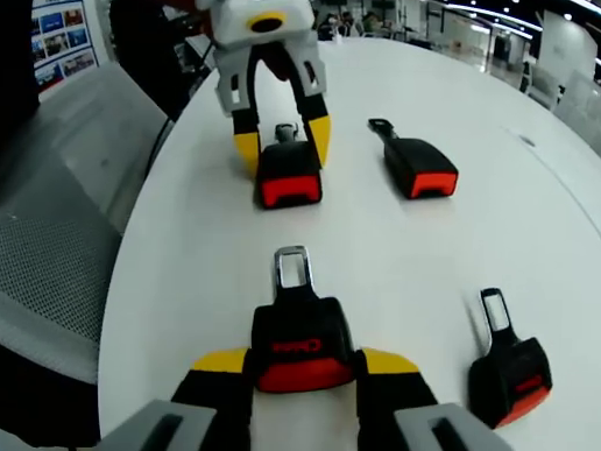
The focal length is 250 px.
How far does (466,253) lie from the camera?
0.15 m

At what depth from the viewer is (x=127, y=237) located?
0.20 meters

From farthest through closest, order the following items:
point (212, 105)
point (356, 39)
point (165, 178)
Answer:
point (356, 39) → point (212, 105) → point (165, 178)

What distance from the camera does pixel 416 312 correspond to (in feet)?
0.43

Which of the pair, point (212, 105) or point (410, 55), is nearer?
point (212, 105)

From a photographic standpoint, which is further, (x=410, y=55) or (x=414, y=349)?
(x=410, y=55)

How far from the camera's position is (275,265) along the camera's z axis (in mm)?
157

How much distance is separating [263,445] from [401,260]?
143mm

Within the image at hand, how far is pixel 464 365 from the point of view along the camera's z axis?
0.339ft

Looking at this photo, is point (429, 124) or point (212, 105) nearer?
point (429, 124)

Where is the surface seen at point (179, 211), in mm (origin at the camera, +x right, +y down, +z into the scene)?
(-114, -15, 214)

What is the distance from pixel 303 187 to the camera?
0.18 metres

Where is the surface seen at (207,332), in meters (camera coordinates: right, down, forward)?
(-0.058, 0.066, 0.135)

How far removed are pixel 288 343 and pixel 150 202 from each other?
21.7 cm

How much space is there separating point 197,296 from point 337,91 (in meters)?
0.40

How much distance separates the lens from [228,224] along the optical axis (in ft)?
0.64

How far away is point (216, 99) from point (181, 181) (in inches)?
11.60

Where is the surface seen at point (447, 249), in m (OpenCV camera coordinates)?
(0.109, 0.016, 0.158)

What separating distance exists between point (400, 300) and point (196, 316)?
0.13 meters

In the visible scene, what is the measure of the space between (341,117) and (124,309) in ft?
1.09

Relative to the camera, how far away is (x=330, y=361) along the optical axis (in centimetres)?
9.9

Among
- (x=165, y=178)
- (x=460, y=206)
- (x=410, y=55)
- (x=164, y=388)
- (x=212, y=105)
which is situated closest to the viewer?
(x=164, y=388)

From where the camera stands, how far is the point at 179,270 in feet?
0.55
